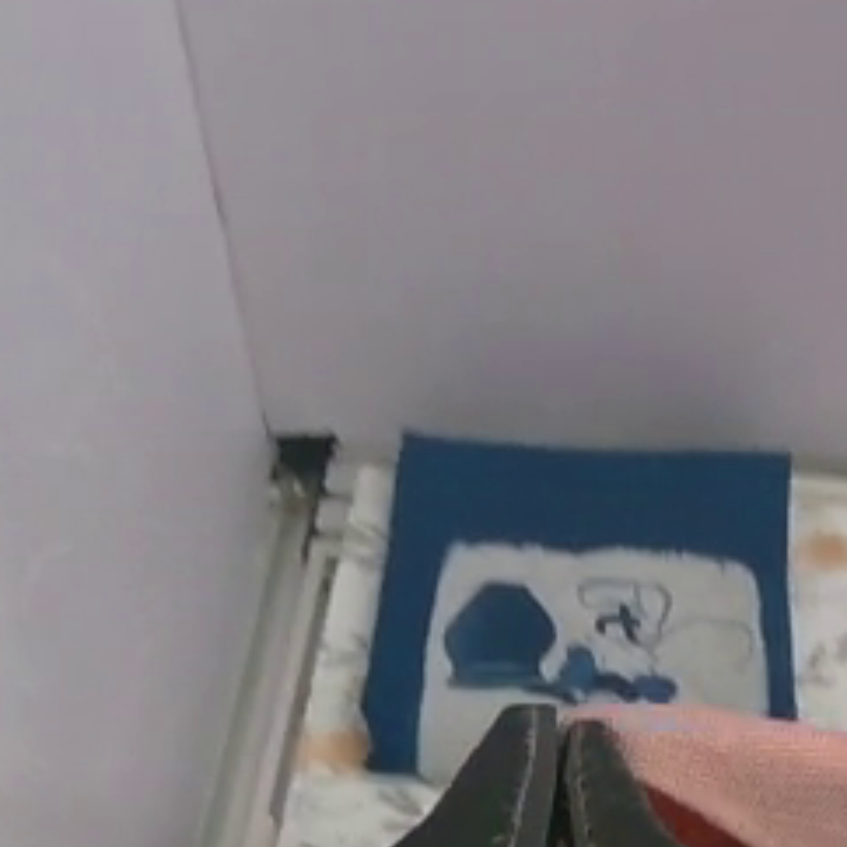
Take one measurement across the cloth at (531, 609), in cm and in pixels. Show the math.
Real size ≈ 22.0 cm
Opposite edges: (379, 609), (789, 609)
Size in pixels = 789 − 379 = 410 px
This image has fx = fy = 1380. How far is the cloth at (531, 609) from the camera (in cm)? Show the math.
Distance from the camera = focal length × real size / size in pixels = 1380 × 22.0 / 410 = 74.0 cm
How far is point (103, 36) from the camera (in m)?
0.523
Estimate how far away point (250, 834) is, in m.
0.693
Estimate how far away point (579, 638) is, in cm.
72.0
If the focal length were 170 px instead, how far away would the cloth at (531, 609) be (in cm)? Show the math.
Distance from the camera = focal length × real size / size in pixels = 170 × 22.0 / 410 = 9.1 cm
